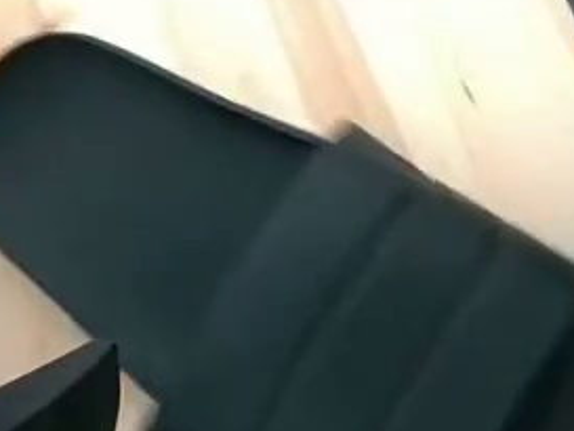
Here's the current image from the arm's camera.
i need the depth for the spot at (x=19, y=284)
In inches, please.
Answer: 10.2 inches.
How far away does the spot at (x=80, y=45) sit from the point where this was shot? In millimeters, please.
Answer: 263 millimeters.
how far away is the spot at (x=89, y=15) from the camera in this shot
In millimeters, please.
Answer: 283 millimeters.
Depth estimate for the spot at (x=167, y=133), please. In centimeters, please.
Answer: 24.9 centimeters.
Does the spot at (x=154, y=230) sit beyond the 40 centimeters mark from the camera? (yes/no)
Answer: No.
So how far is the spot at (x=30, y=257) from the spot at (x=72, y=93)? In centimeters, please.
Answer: 6.4 centimeters.
